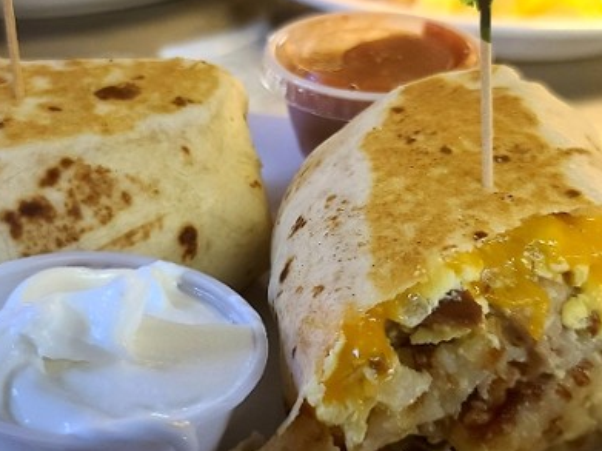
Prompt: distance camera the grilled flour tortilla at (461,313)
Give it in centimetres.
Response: It's about 37.0 centimetres away.

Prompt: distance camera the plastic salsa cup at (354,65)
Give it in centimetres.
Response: It's about 51.0 centimetres away.

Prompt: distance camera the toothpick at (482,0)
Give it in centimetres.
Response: It's about 37.4 centimetres away.

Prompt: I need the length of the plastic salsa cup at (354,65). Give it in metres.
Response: It measures roughly 0.065 metres.

